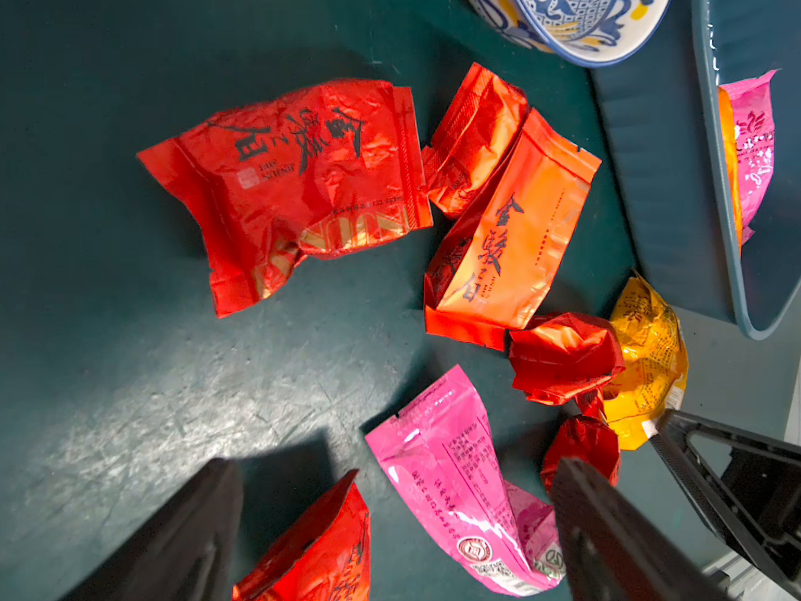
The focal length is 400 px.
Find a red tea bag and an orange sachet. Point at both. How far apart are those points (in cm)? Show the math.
Red tea bag: pixel (295, 177), depth ≈ 12.5 cm
Orange sachet: pixel (496, 262), depth ≈ 17.3 cm
Difference in the image plane ≈ 7.9 cm
Depth difference = 17.3 - 12.5 = 4.8 cm
Total distance = √(difference in the image plane² + depth difference²) = √(7.9² + 4.8²) = 9.2 cm
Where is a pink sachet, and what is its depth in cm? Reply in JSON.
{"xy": [493, 526], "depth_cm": 18.1}
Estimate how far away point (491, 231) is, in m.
0.168
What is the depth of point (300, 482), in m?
0.168
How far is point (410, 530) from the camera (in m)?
0.203
